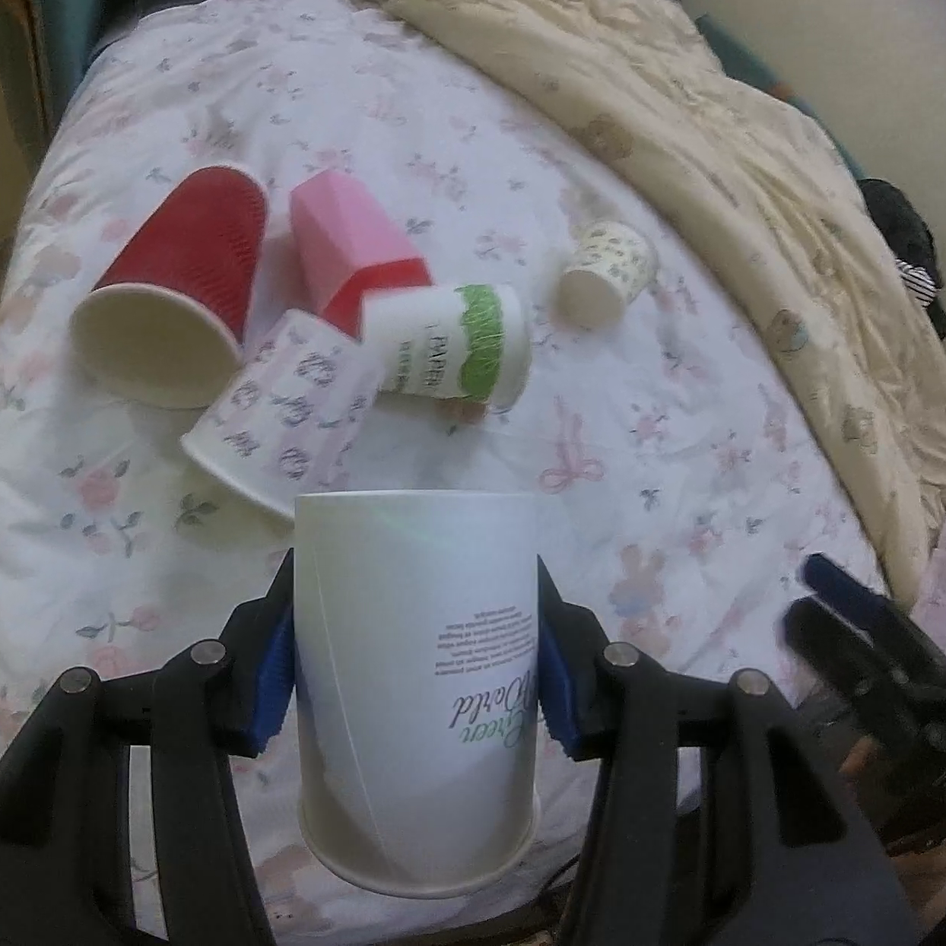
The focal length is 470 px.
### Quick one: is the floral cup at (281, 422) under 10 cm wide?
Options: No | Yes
Yes

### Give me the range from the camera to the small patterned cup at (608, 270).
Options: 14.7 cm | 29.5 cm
29.5 cm

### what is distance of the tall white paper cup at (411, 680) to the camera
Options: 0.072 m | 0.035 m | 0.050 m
0.072 m

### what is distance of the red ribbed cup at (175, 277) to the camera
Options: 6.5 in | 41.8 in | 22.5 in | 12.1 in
6.5 in

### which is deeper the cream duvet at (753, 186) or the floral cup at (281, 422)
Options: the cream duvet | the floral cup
the cream duvet

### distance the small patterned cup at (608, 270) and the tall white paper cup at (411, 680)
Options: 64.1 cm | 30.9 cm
30.9 cm

